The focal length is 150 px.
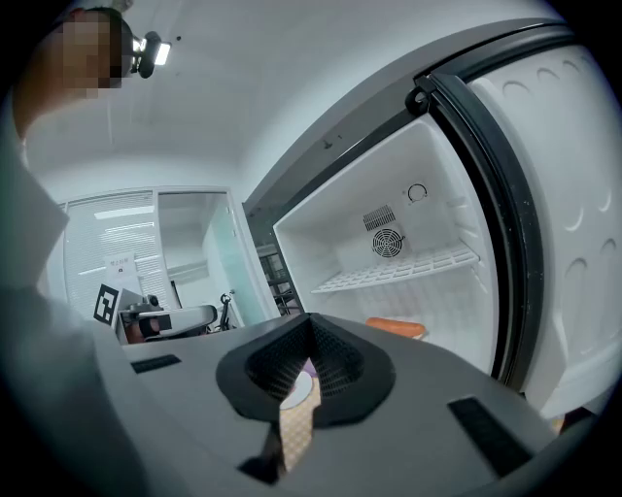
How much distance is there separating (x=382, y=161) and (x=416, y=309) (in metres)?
0.387

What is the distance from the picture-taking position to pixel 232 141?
182.5 cm

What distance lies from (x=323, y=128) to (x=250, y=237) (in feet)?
4.626

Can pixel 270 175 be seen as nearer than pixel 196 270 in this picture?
Yes

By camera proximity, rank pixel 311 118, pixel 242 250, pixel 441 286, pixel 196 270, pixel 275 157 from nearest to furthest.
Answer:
1. pixel 441 286
2. pixel 311 118
3. pixel 275 157
4. pixel 242 250
5. pixel 196 270

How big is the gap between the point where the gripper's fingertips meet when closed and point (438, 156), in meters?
0.234

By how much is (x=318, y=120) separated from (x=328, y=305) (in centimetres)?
129.6

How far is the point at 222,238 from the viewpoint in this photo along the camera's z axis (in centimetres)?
193.4

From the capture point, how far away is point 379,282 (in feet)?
0.778

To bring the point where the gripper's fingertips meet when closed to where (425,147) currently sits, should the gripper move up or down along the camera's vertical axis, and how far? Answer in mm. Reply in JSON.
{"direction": "up", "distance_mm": 181}

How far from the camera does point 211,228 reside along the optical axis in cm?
215.5

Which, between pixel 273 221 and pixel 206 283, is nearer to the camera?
pixel 273 221

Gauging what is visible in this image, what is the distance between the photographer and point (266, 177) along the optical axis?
4.855ft

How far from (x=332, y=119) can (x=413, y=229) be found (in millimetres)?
1191

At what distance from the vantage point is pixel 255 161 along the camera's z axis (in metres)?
1.526

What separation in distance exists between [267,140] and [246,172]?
543 mm

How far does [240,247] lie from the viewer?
163.5cm

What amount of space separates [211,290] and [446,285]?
10.282 ft

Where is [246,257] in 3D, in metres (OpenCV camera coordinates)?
(-0.783, 0.154, 1.621)

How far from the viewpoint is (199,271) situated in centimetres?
230.4

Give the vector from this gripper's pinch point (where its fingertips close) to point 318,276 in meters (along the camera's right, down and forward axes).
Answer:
(0.020, 0.032, 0.282)

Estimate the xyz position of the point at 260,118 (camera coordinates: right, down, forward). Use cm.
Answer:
(-61.5, -147.5, 135.3)

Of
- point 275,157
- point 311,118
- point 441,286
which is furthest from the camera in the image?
point 275,157

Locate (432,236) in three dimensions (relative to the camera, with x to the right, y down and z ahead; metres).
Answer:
(0.281, -0.019, 0.290)

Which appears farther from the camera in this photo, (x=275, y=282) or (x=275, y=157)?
(x=275, y=282)

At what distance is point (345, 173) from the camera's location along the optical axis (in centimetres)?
20.4

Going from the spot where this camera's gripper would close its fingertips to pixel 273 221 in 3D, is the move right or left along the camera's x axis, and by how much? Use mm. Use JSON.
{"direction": "left", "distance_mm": 91}
